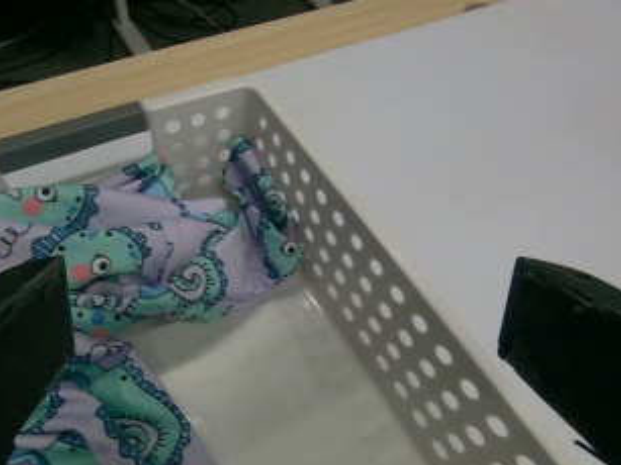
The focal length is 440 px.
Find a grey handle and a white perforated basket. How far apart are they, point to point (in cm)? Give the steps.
Grey handle: pixel (69, 138), depth ~ 22.1 cm
White perforated basket: pixel (383, 282), depth ~ 19.4 cm
Difference in the image plane ~ 16.5 cm
Depth difference = 22.1 - 19.4 = 2.7 cm
Distance = sqrt(difference in the image plane**2 + depth difference**2) = sqrt(16.5**2 + 2.7**2) = 16.7 cm
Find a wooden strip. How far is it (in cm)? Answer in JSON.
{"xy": [223, 61], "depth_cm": 42.9}
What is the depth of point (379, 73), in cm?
40.2
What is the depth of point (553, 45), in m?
0.440
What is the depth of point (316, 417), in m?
0.227
